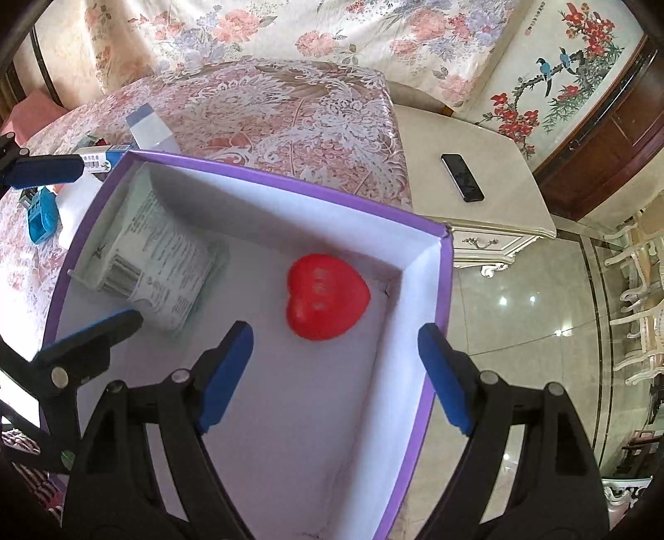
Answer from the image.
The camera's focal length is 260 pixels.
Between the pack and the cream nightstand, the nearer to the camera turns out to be the pack.
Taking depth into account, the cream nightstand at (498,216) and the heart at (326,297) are 652 millimetres apart.
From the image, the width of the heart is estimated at 61 millimetres.
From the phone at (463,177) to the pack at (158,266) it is 726 millimetres.
